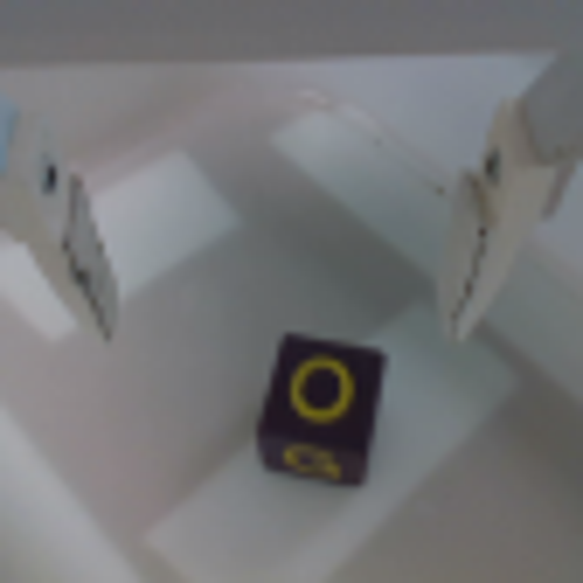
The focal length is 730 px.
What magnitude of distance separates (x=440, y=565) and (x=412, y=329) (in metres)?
0.084

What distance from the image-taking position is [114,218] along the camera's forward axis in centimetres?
29.8

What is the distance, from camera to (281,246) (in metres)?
0.293

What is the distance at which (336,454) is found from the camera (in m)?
0.216

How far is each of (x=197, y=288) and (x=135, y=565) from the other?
10.2cm

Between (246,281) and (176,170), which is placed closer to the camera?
(246,281)

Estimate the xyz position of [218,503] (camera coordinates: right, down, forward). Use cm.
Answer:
(-2.6, 6.9, 23.9)

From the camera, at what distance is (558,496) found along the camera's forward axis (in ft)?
0.796

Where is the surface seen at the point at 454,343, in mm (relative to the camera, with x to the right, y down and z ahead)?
(58, 19, 273)

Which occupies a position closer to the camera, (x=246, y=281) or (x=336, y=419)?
(x=336, y=419)

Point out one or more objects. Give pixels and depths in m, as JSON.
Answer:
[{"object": "purple block", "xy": [315, 406], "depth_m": 0.217}]

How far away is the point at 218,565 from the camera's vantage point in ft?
0.751

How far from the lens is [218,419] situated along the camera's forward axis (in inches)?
10.01

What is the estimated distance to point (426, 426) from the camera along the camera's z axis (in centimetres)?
25.5

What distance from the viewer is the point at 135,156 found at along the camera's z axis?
1.036ft

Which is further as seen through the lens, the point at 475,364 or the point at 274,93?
the point at 274,93

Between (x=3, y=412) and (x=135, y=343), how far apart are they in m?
0.050

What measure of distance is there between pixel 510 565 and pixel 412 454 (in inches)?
1.76
